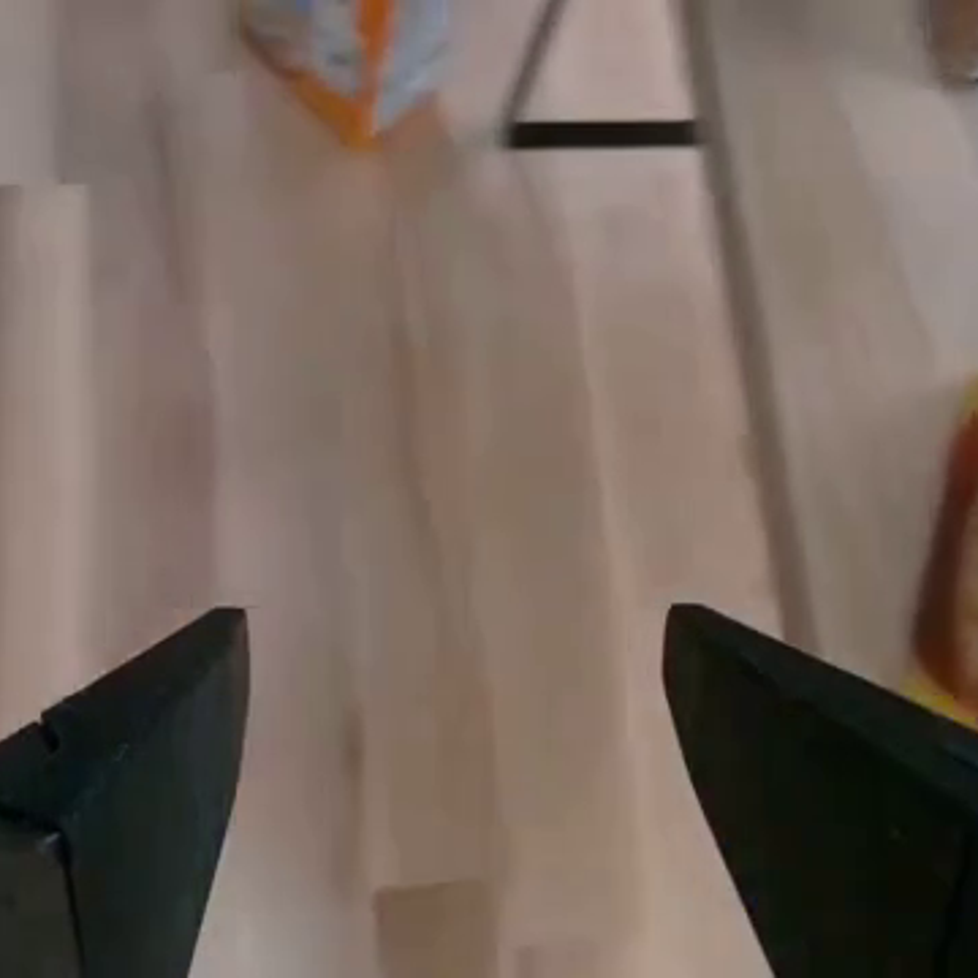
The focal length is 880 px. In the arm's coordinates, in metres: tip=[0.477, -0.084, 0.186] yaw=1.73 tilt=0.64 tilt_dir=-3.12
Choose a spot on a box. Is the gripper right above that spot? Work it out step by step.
Box: pixel (351, 50)
Spot straight below the gripper: (360, 701)
Offset right in the image ~ -0.008 m
Offset up in the image ~ 0.206 m
Image right, in the arm's axes = (cos(yaw), sin(yaw)) = (cos(1.73), sin(1.73)) = (-0.159, 0.987)
Image up, in the arm's axes = (-sin(yaw), cos(yaw)) = (-0.987, -0.159)
Move = offset right * image right + offset up * image up = -0.008 * (-0.159, 0.987) + 0.206 * (-0.987, -0.159) = (-0.202, -0.041) m
Target = tip + move = (0.477, -0.084) + (-0.202, -0.041) = (0.275, -0.125) m
Distance to move = sqrt((-0.202)**2 + (-0.041)**2) = 0.206 m
Lined up (within 0.02 m)? 0.206 >= 0.02, so no
